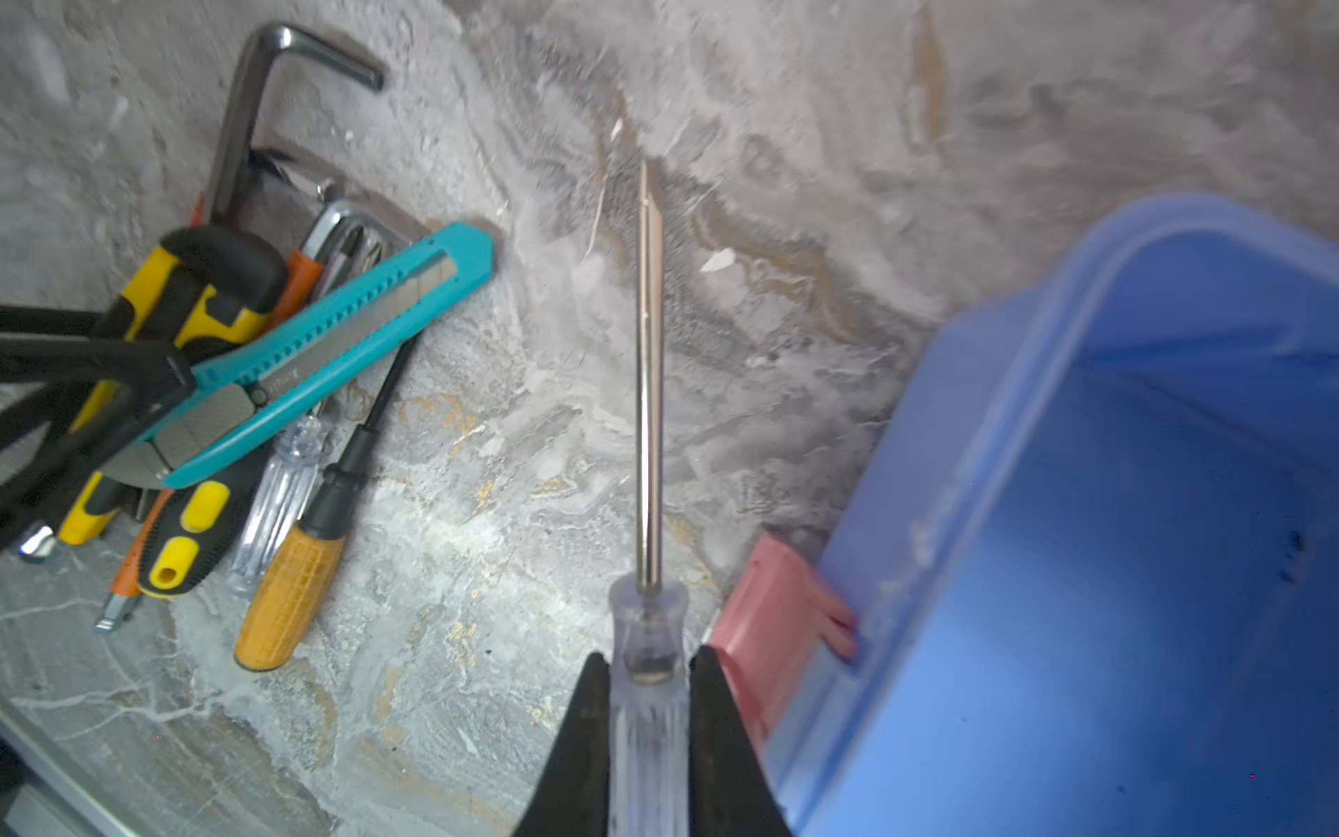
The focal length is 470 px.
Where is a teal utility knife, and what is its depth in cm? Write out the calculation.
Location: (258, 388)
Edge pixels: (117, 480), (481, 231)
Size in the image = sqrt((481 - 117)^2 + (480 - 231)^2) = 441 px
Actual size: about 15.5 cm
Distance from the camera = focal length * actual size / size in the image = 470 * 15.5 / 441 = 16.5 cm
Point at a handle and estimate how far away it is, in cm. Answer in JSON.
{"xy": [295, 585], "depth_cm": 18.0}
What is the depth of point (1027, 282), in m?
0.166
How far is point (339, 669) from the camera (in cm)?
19.9
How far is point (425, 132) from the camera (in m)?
0.190
